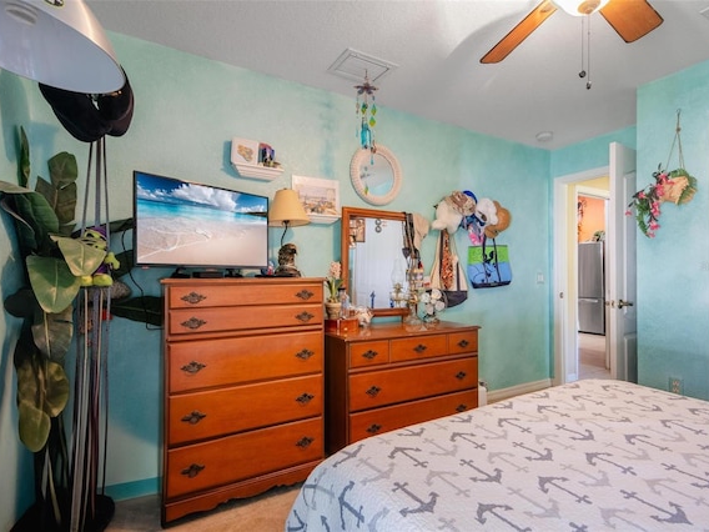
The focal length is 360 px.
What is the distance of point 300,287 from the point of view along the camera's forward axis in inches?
82.7

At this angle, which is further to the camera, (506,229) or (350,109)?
(506,229)

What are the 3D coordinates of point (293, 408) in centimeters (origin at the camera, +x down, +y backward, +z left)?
(81, -203, 35)

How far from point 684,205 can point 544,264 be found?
151 cm

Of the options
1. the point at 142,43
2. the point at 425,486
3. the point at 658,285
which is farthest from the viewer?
the point at 658,285

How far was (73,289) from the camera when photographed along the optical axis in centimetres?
129

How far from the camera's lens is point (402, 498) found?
892 mm

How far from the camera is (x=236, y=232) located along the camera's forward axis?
6.86ft

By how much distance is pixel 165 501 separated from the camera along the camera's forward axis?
1692 millimetres

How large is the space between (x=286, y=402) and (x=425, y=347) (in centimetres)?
102

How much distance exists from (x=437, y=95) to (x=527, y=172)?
64.7 inches

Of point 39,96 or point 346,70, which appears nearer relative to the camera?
point 39,96

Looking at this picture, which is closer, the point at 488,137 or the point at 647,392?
the point at 647,392

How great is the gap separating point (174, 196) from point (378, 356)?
1526 mm

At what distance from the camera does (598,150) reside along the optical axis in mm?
3617

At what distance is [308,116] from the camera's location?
2.61m

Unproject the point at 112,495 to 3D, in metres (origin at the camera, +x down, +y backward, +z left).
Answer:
(1.28, -1.96, 1.35)

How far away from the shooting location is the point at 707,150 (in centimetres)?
242

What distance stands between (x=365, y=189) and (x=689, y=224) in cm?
225

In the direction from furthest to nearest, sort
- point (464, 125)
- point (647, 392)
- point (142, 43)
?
1. point (464, 125)
2. point (142, 43)
3. point (647, 392)

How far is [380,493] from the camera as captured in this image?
3.03ft

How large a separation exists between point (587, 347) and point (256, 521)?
6.03 meters

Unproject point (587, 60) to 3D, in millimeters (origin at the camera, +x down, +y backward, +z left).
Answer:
(-1314, -2326, -1484)
